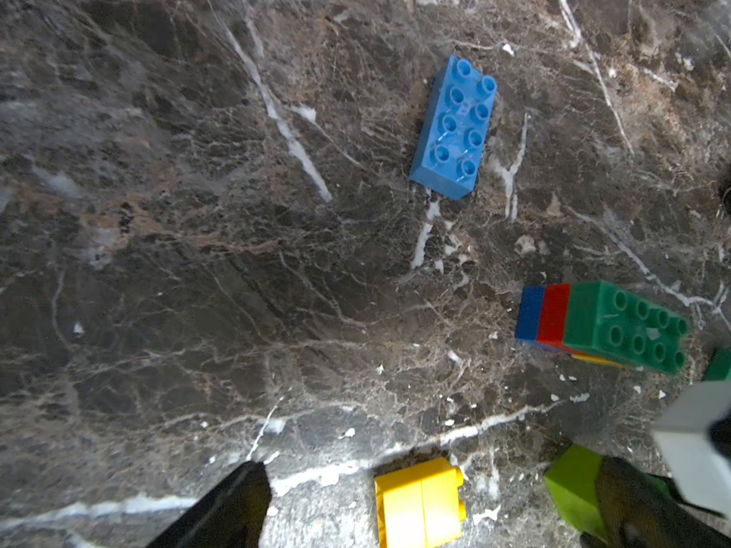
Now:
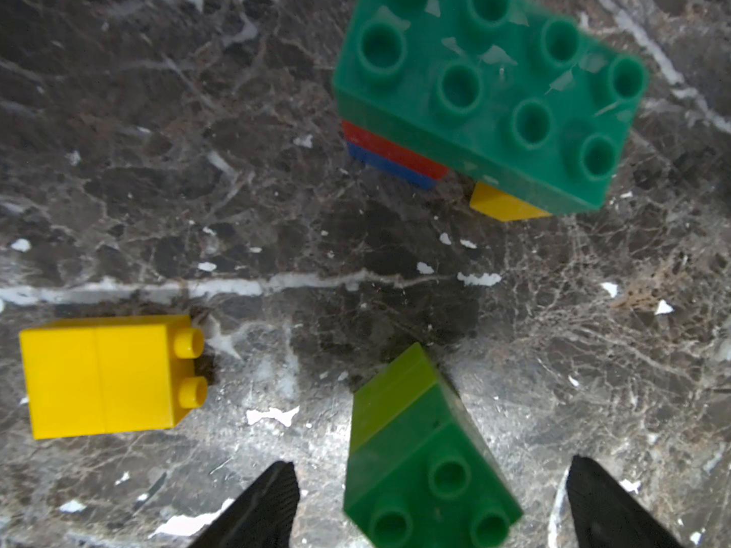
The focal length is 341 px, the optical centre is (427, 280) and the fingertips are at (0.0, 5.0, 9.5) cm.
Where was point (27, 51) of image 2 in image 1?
[357, 310]
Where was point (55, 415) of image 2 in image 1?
out of view
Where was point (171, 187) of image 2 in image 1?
[430, 376]
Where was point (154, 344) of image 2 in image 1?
[451, 482]
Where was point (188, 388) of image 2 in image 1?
[463, 508]
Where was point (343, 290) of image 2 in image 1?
[517, 421]
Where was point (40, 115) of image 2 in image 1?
[363, 347]
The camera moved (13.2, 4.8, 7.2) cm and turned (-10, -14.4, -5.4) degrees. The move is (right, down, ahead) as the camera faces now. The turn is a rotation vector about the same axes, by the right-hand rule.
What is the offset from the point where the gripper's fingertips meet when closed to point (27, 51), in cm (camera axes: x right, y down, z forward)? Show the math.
Same point in image 1: (357, 310)
Lens distortion: small
With the camera's turn undone = (357, 310) rotated by (10, 14.4, 5.4) degrees = (444, 248)
Parallax in x = 444 - 27 = 417 px
Pixels from centre = 444 - 427 = 17 px
Depth = (focal length · move right - pixels from centre · move ahead) / parallax = (341 · 13.2 - 17 · 7.2) / 417 = (4501.2 - 122.4) / 417 = 4378.8 / 417 = 10.5 cm
Right of the camera ≈ -12.4 cm
Down from the camera ≈ -6.7 cm
From the fingertips = (right, down, depth) - fingertips = (-12.4, -6.7, 10.5) - (0.0, 5.0, 9.5) = (-12.4, -11.7, 1.0) cm
Between the fingers? no
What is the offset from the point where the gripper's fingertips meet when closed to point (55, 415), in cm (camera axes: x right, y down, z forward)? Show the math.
Same point in image 1: out of view, so can't triangulate
Estimated depth ≈ 10.2 cm
Right of the camera ≈ -11.2 cm
Down from the camera ≈ 3.8 cm
From the fingertips = (right, down, depth) - fingertips = (-11.2, 3.8, 10.2) - (0.0, 5.0, 9.5) = (-11.2, -1.2, 0.7) cm
Between the fingers? no
